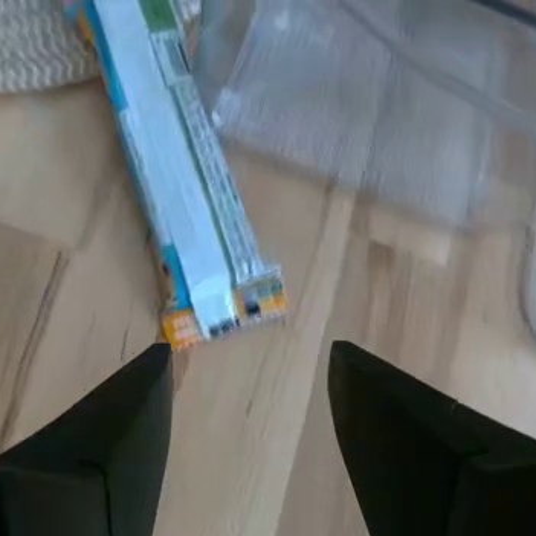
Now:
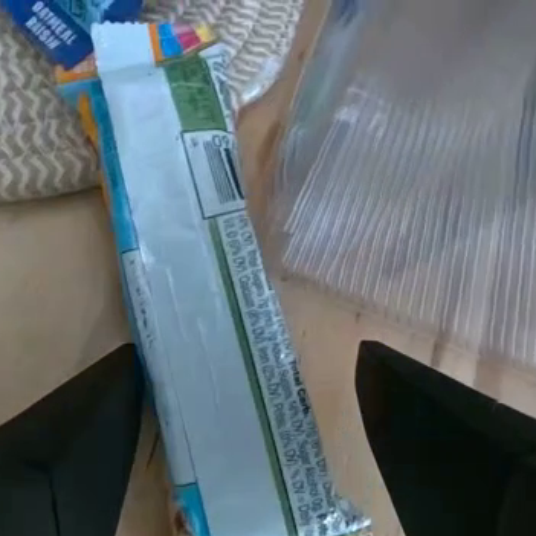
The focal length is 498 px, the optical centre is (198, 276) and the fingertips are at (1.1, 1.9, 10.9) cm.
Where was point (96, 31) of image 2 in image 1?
out of view
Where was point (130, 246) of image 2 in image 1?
[122, 105]
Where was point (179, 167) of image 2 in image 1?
[149, 54]
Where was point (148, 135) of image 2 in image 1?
[128, 34]
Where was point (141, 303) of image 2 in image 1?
[132, 143]
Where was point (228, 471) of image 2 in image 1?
[191, 234]
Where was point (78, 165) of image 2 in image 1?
[82, 63]
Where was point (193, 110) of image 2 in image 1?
[155, 16]
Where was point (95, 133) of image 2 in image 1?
[93, 37]
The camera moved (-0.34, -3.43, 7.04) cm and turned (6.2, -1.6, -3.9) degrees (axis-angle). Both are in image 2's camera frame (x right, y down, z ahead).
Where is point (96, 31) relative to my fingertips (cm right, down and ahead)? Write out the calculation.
Match in image 1: out of view, so can't triangulate
Depth ≈ 11.8 cm
Right of the camera = (x − centre x) × depth ÷ focal length = (96 − 198) × 11.8 ÷ 498 = -2.4 cm
Down from the camera = (y − centre y) × depth ÷ focal length = (31 − 276) × 11.8 ÷ 498 = -5.8 cm
From the fingertips = (right, down, depth) − fingertips = (-2.4, -5.8, 11.8) − (1.1, 1.9, 10.9) = (-3.5, -7.7, 0.9) cm
Would the fingertips close on that exact spot? no
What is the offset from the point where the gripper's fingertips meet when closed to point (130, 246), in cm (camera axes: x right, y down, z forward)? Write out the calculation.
Match in image 1: (122, 105)
Lens distortion: small
With the camera's turn undone = (122, 105) rotated by (-6.2, 1.6, 3.9) degrees = (148, 160)
Parallax in y = 160 − 246 = -86 px
Pixels from centre = 160 − 276 = -116 px
Depth = (focal length × move down − pixels from centre × move ahead) ÷ parallax = (498 × (-3.43) − (-116) × 7.04) ÷ (-86) = (-1708.14 − (-816.64)) ÷ (-86) = -891.5 ÷ (-86) = 10.4 cm
Right of the camera = (x − centre x) × depth ÷ focal length = (130 − 198) × 10.4 ÷ 498 = -1.4 cm
Down from the camera = (y − centre y) × depth ÷ focal length = (246 − 276) × 10.4 ÷ 498 = -0.6 cm
From the fingertips = (right, down, depth) − fingertips = (-1.4, -0.6, 10.4) − (1.1, 1.9, 10.9) = (-2.5, -2.5, -0.5) cm
Would the fingertips close on that exact spot? no
